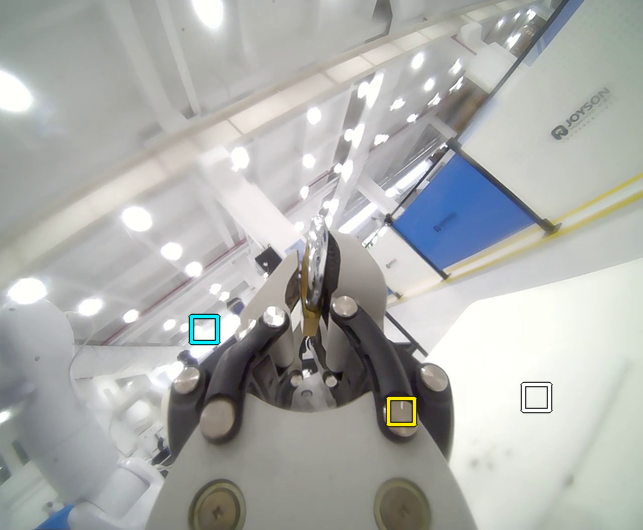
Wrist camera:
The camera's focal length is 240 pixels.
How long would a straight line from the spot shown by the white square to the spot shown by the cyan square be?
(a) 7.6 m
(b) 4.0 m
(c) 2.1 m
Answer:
(a)
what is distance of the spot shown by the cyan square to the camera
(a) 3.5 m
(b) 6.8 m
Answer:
(b)
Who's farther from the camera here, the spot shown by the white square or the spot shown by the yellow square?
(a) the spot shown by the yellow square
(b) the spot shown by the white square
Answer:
(b)
